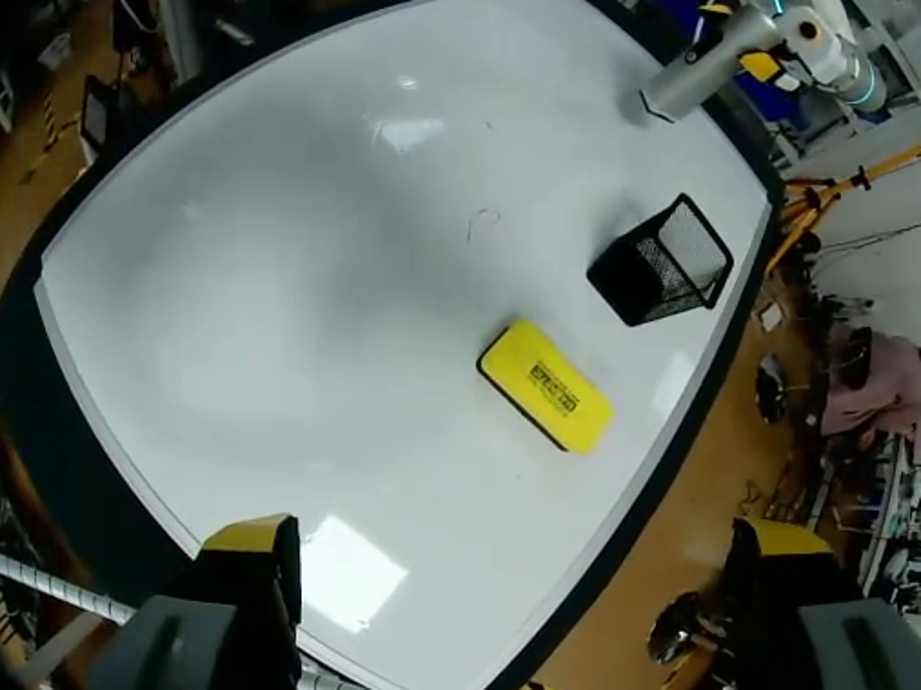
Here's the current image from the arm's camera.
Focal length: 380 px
**Question:** Before I do anything, I need to know how wide the eraser is. No need to be exact. Tell me briefly.
**Answer:** I'd say 5 cm.

**Question:** So how far away from us is the eraser in this picture? No need to be exact. Tell me briefly.
**Answer:** Looks like 28 cm.

**Question:** Distance from the eraser at (547, 387) to the probe at (698, 82)? No need to be exact. Tell me briefly.
**Answer:** Just about 34 cm.

